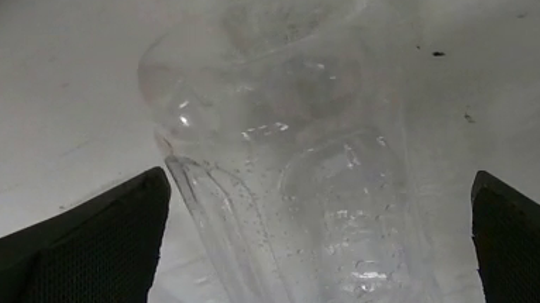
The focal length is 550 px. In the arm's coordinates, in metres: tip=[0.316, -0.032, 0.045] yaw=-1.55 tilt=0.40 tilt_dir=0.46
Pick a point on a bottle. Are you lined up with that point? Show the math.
Bottle: pixel (274, 92)
Where the gripper would land: (337, 132)
Offset right in the image: about -0.020 m
Offset up in the image: about 0.012 m
Image right, in the arm's axes = (cos(yaw), sin(yaw)) = (cos(-1.55), sin(-1.55)) = (0.021, -1.000)
Image up, in the arm's axes = (-sin(yaw), cos(yaw)) = (1.000, 0.021)
Move = offset right * image right + offset up * image up = -0.020 * (0.021, -1.000) + 0.012 * (1.000, 0.021) = (0.012, 0.020) m
Goal = tip + move = (0.316, -0.032) + (0.012, 0.020) = (0.328, -0.012) m
Distance to move = sqrt(0.012^2 + 0.020^2) = 0.023 m
Lined up (within 0.02 m)? 0.023 >= 0.02, so no
